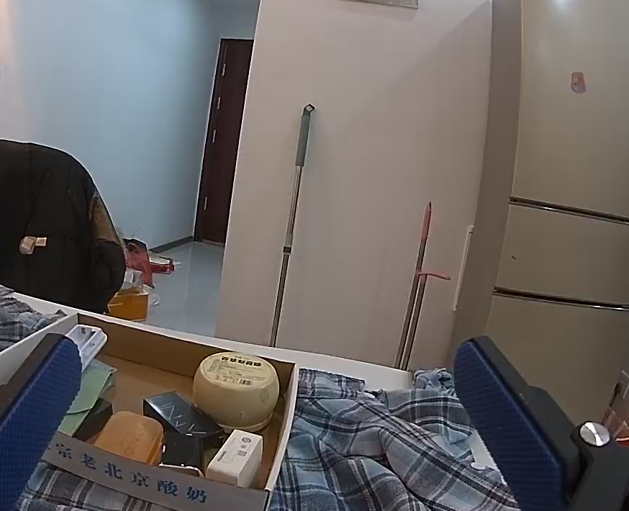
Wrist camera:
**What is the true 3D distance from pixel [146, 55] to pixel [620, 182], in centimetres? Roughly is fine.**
Just about 320 centimetres.

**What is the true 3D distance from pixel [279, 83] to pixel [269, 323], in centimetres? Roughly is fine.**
Just about 96 centimetres.

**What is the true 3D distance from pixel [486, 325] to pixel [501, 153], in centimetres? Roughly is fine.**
Just about 52 centimetres.

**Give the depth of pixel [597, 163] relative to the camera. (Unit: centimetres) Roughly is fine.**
Maybe 105 centimetres.

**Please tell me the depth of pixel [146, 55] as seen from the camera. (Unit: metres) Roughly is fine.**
Pixel [146, 55] sits about 2.97 metres away.

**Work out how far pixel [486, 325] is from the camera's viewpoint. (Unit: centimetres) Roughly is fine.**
118 centimetres, roughly.

